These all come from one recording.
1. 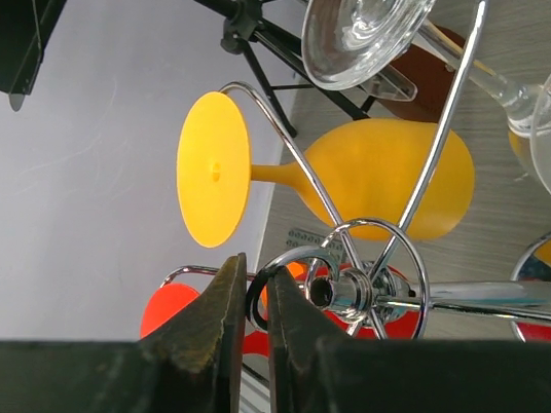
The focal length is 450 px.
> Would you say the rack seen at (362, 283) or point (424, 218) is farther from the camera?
point (424, 218)
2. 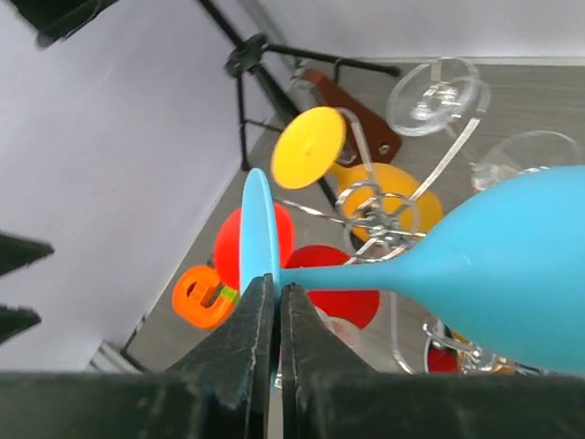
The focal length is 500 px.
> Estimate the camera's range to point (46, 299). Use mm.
877 mm
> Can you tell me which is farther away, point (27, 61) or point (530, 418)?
point (27, 61)
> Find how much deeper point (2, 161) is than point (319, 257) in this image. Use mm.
318 mm
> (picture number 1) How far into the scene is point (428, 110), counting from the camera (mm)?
561 mm
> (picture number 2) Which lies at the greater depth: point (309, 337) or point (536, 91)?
point (536, 91)
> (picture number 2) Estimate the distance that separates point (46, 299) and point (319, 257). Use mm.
633 mm
